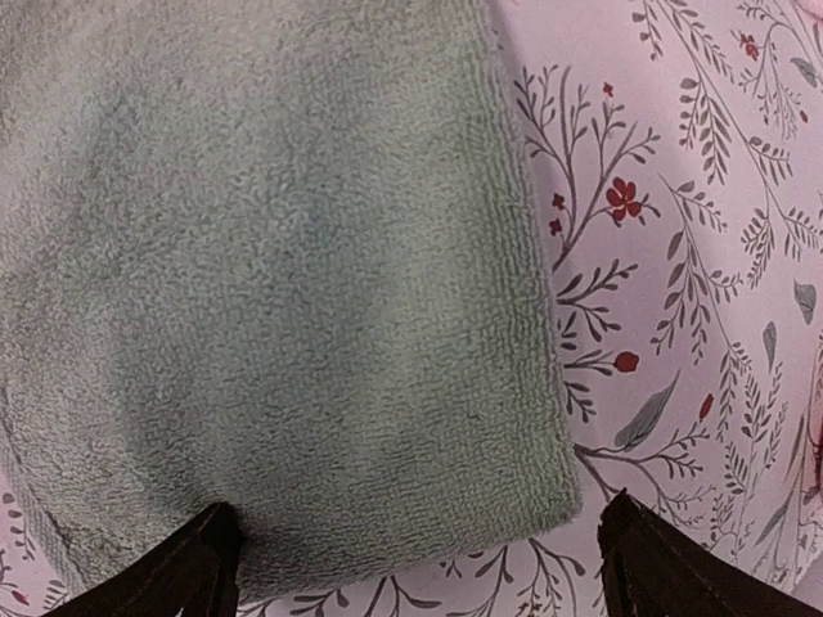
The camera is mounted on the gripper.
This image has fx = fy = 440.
how much left or right till im lined up with the green towel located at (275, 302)
Answer in a sentence.
Answer:
Compared with the fingertips, the green towel sits off to the side by 2.9 cm to the left.
What vertical correction in the tool frame aligns the tool tip with the green towel? Answer in a sentence.
Answer:
The gripper's vertical error to the green towel, expressed in its own frame, is 5.1 cm up.
How much more must the gripper move forward for its fingers to be level with the green towel? Answer in a sentence.
Answer:
The approach-axis offset between the TCP and the green towel is 1.6 cm.
